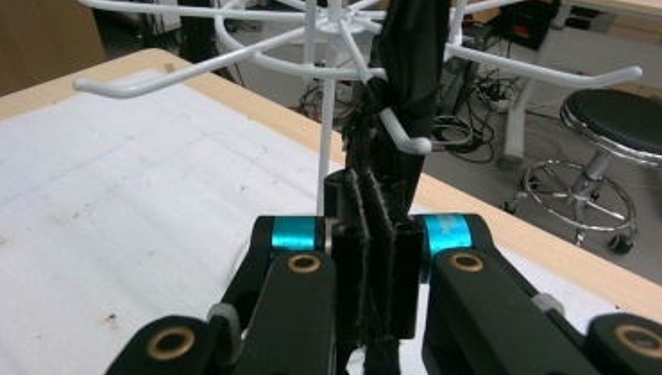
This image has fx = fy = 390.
I need to know: is the spot at pixel (419, 197) nearer the camera than the spot at pixel (303, 272) is?
Options: Yes | No
No
Roughly how far is the spot at pixel (247, 184) from the spot at pixel (254, 136) in the actual scene?
Options: 0.011 m | 0.021 m | 0.041 m | 0.079 m
0.079 m
Is the spot at pixel (254, 136) less than 0.9 m away from where the picture was taken?
Options: Yes | No
Yes
From the camera, how far is the spot at pixel (247, 184)?
Options: 0.603 m | 0.232 m | 0.374 m
0.374 m
